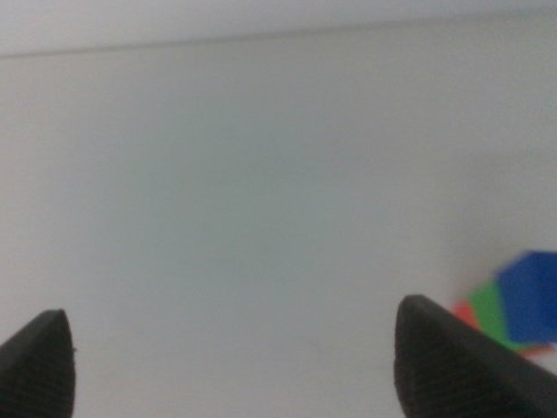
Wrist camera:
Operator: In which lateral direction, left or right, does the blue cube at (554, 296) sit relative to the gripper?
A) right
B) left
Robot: A
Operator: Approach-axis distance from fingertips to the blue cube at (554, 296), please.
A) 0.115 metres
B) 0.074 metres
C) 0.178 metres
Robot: C
